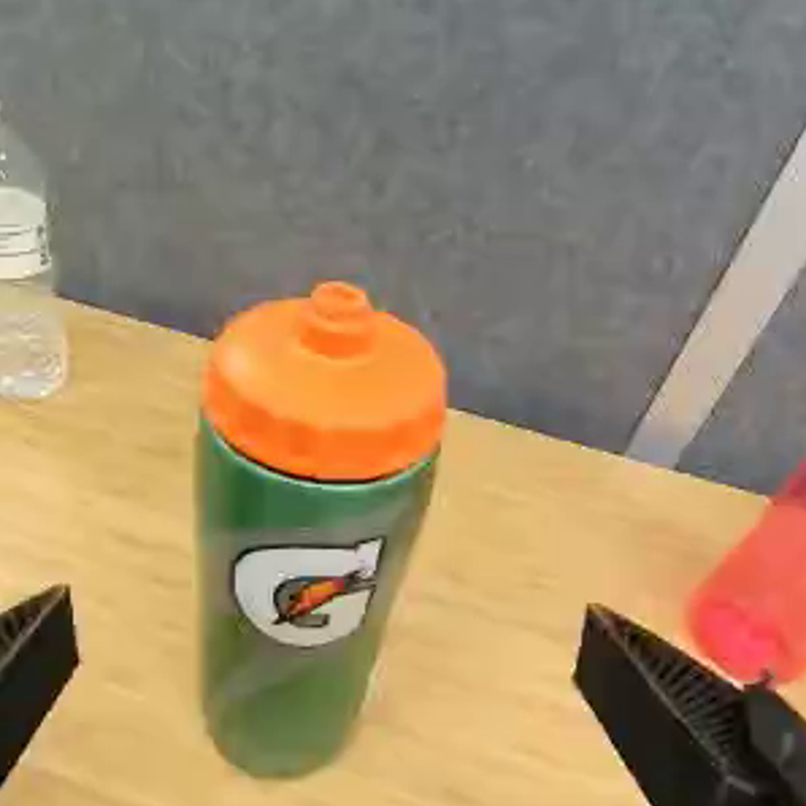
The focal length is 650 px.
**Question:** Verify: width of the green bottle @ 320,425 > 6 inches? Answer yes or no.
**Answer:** No

